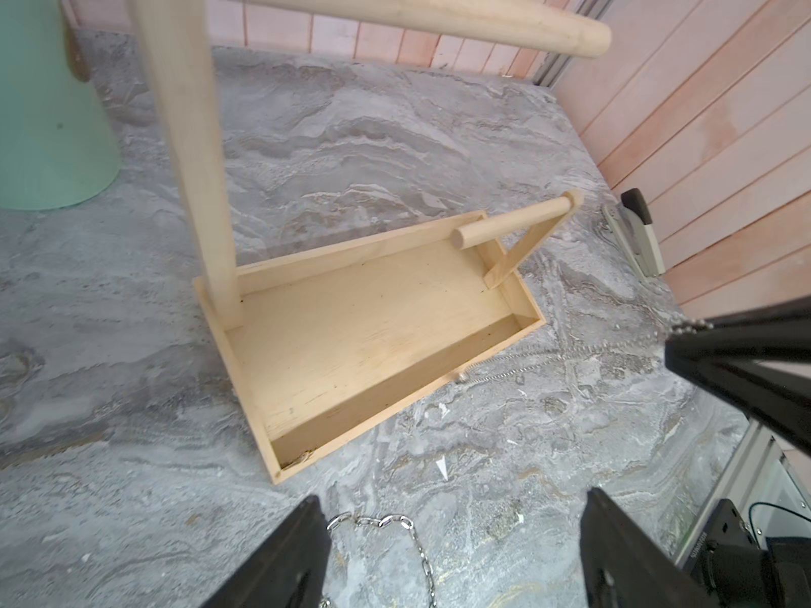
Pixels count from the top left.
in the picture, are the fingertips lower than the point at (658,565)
no
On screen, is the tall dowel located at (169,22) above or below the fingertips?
above
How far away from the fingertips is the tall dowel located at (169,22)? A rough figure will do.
around 6 inches
